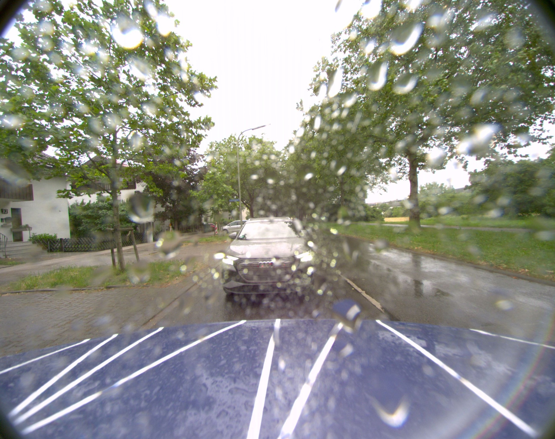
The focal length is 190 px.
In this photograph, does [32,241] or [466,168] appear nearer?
[466,168]

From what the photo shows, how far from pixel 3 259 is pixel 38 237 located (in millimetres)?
2375

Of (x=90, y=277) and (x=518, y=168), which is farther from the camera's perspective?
(x=518, y=168)

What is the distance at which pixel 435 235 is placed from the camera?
433 inches

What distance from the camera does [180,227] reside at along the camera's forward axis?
73.4ft

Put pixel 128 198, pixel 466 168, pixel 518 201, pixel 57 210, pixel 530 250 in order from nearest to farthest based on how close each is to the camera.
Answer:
pixel 530 250, pixel 466 168, pixel 57 210, pixel 518 201, pixel 128 198

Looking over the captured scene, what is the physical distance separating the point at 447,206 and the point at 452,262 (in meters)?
49.4

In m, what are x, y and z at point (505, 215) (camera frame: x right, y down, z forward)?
(25.99, -0.71, 22.32)

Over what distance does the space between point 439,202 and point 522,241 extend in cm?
4572

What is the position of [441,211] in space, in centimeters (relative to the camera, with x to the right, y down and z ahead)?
(3656, -222, 4381)

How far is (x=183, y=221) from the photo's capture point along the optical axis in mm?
23047

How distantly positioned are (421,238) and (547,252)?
15.9 feet

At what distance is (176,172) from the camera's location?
24.0 ft

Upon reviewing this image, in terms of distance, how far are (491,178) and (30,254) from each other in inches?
1677

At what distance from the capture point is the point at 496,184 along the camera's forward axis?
24067mm

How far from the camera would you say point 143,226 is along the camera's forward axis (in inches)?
909

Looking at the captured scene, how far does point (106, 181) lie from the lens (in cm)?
661

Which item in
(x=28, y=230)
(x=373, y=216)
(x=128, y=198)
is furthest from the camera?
(x=373, y=216)

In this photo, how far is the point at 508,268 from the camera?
5048 mm

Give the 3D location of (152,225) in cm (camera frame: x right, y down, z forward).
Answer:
(-1613, 52, 2491)

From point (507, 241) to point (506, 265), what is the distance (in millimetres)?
3988

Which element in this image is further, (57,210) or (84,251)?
(57,210)

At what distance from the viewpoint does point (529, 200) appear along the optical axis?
20.2 meters
